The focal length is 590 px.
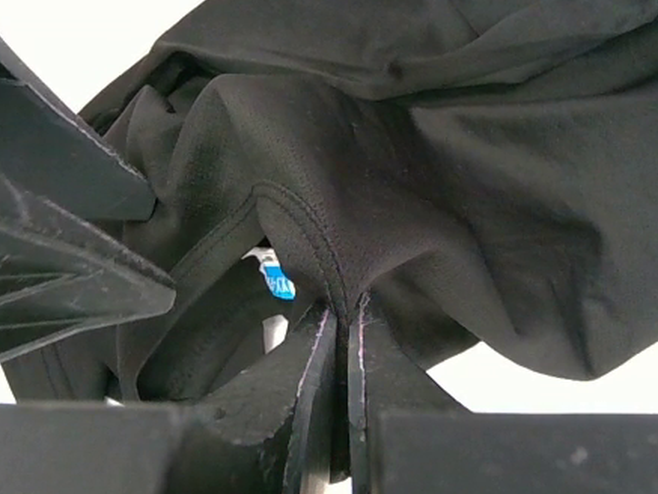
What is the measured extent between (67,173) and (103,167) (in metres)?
0.012

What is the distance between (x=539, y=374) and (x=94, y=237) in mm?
196

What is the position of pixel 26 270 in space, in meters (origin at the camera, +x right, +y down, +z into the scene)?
(-0.080, 0.006, 0.162)

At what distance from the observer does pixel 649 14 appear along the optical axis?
0.871 feet

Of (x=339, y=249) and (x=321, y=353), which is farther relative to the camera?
(x=339, y=249)

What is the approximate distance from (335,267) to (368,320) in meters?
0.021

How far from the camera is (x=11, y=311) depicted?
171 millimetres

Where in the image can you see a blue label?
(279, 280)

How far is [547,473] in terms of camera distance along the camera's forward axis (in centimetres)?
3.1

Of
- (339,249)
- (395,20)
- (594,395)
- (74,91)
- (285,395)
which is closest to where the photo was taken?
(285,395)

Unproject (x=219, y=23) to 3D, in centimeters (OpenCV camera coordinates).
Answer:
(-5.4, -11.1, 29.7)

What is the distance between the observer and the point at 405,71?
0.929 ft

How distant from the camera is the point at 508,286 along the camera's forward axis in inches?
10.52

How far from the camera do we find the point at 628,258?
259mm

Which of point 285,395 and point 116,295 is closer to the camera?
point 285,395

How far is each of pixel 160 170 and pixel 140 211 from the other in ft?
0.060

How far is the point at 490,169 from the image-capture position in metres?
0.275

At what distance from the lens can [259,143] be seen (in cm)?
18.3
